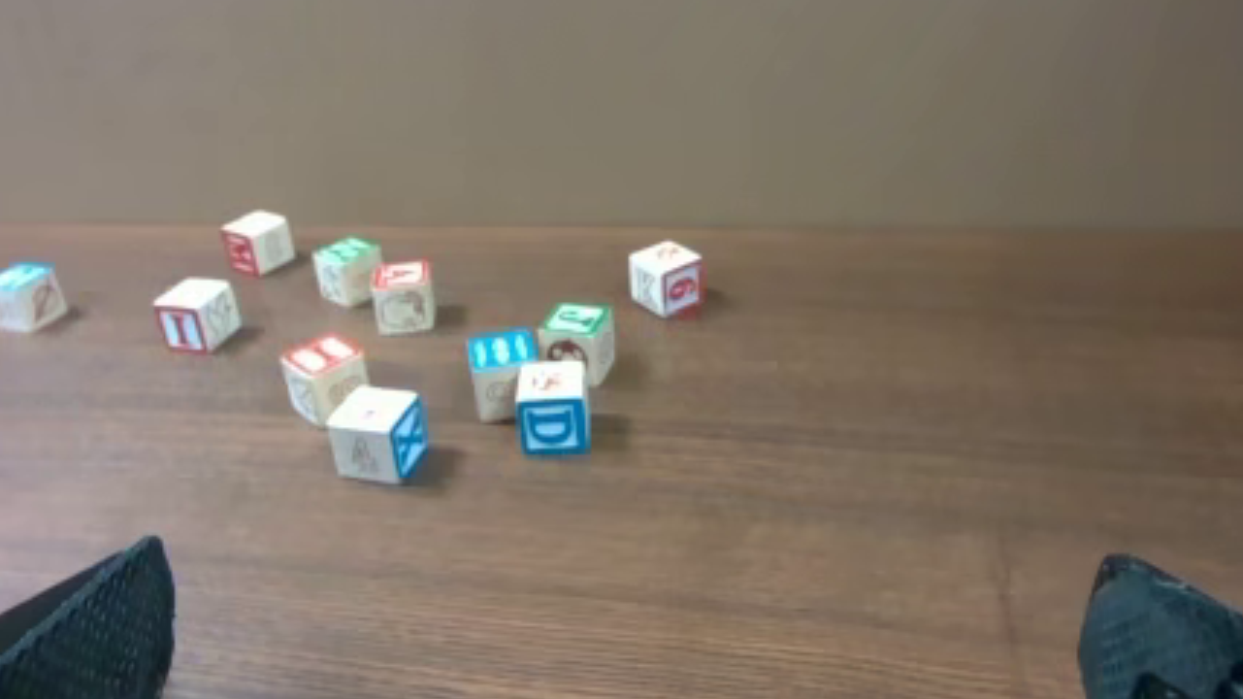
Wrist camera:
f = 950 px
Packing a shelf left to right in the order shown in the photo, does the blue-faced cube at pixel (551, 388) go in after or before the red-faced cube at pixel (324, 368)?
after
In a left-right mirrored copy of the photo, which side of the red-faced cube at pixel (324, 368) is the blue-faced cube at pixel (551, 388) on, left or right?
left
